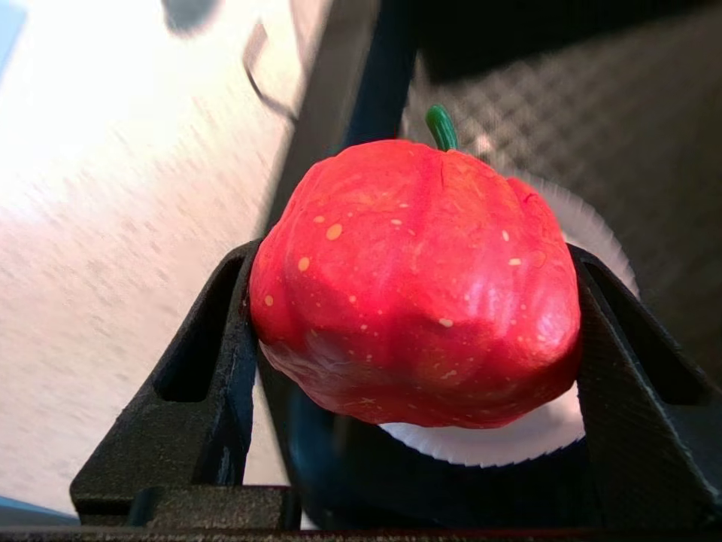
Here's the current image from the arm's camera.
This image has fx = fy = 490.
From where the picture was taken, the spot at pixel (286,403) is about 18.2 centimeters away.
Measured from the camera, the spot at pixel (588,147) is 20.9 centimeters away.
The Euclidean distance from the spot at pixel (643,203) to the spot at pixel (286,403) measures 16.4 centimeters.
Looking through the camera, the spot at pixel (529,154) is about 21.6 centimeters away.
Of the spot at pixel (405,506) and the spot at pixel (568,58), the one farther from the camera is the spot at pixel (568,58).
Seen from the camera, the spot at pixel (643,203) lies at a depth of 19.8 centimeters.
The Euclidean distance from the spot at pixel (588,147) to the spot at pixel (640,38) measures 5.7 centimeters.
